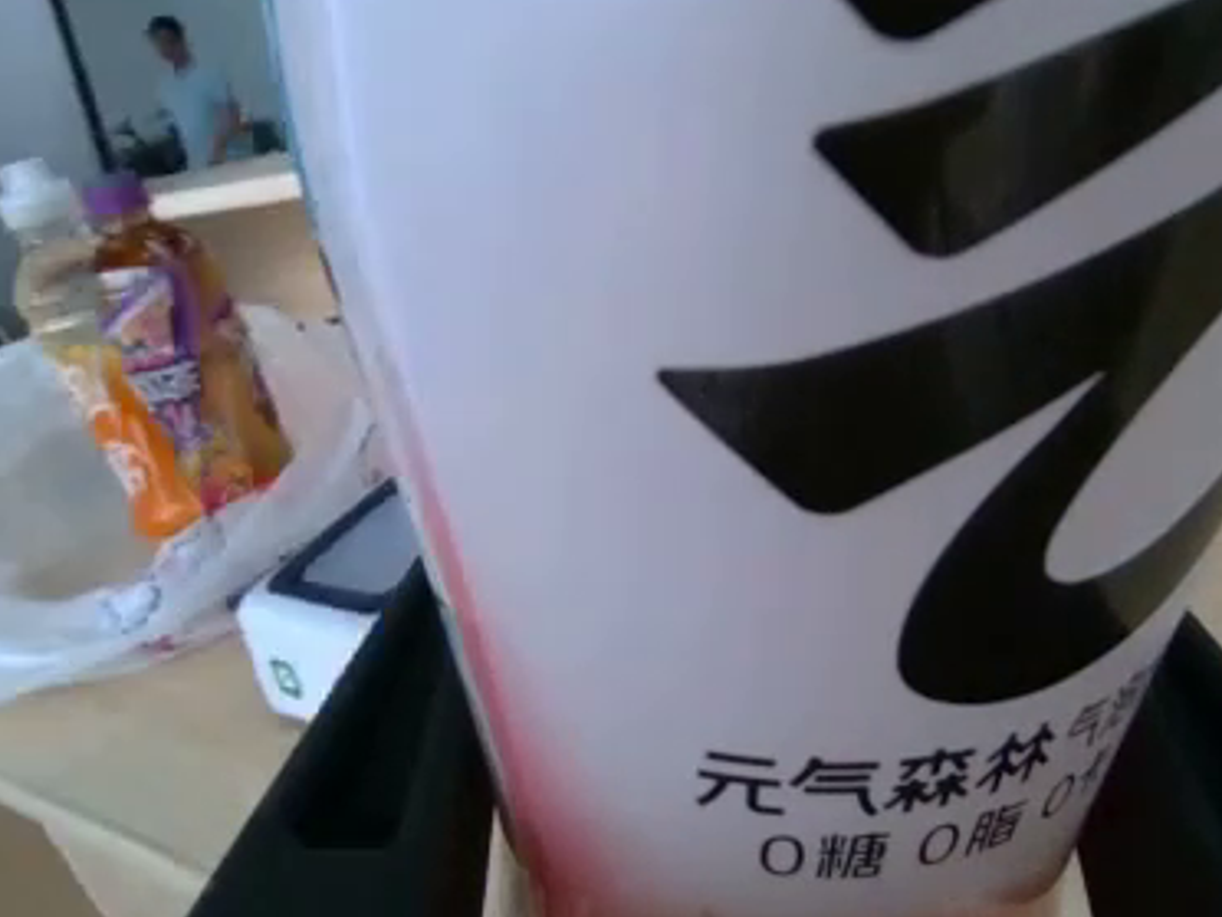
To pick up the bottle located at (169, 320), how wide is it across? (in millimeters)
61 mm.
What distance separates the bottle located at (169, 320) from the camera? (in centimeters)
55.1 cm.
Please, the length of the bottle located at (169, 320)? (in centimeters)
16.8 cm.
